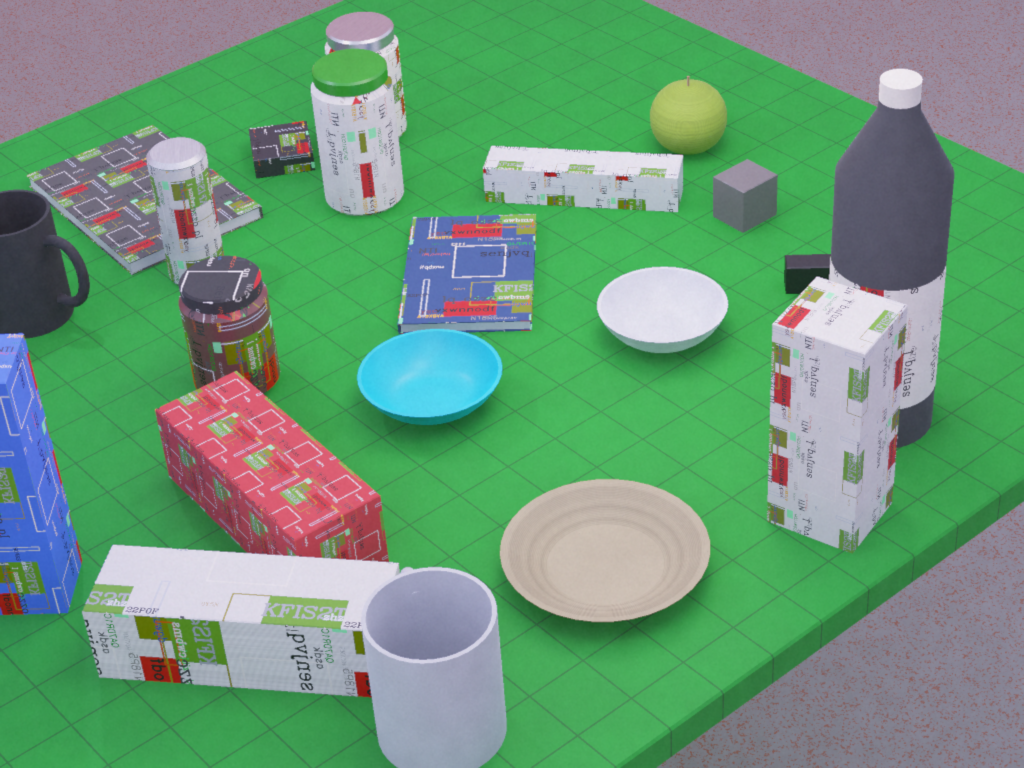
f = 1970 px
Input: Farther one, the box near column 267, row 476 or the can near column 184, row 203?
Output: The farther one is the can.
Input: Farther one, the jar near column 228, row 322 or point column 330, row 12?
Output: The farther one is point column 330, row 12.
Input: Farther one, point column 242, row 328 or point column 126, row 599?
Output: The farther one is point column 242, row 328.
